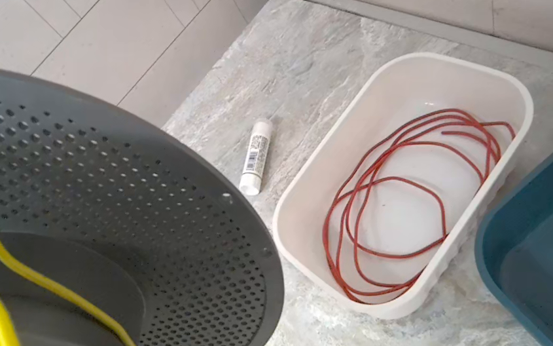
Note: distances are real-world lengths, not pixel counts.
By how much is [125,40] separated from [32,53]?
0.436ft

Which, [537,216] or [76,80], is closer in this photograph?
[537,216]

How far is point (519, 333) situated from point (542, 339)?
0.070m

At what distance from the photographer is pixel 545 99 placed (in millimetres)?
447

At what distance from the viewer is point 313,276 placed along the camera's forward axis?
1.272ft

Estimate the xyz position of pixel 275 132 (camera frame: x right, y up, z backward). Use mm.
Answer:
(-2, 48, -589)

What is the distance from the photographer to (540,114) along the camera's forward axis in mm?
442

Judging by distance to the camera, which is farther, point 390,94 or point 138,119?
point 390,94

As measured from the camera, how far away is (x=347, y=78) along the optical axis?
1.907 feet

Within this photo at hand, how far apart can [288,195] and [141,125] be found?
12.86 inches

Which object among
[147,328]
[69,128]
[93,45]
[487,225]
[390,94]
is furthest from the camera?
[93,45]

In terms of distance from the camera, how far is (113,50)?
0.685 m

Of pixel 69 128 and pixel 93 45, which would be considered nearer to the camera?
pixel 69 128

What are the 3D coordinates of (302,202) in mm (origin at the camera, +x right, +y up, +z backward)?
(27, -31, -462)

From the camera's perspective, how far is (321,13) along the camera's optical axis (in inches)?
26.39

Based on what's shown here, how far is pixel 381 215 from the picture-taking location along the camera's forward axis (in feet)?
1.497

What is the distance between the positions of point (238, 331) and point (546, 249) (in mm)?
311

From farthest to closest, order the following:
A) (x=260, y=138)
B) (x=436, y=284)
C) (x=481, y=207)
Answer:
(x=260, y=138) > (x=436, y=284) > (x=481, y=207)

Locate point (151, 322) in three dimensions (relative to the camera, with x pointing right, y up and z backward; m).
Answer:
(-0.050, -0.056, -0.173)

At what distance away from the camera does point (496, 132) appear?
1.436ft

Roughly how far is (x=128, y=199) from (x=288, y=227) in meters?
0.311

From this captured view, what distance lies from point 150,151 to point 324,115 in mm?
449

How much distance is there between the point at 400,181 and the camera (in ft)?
1.529
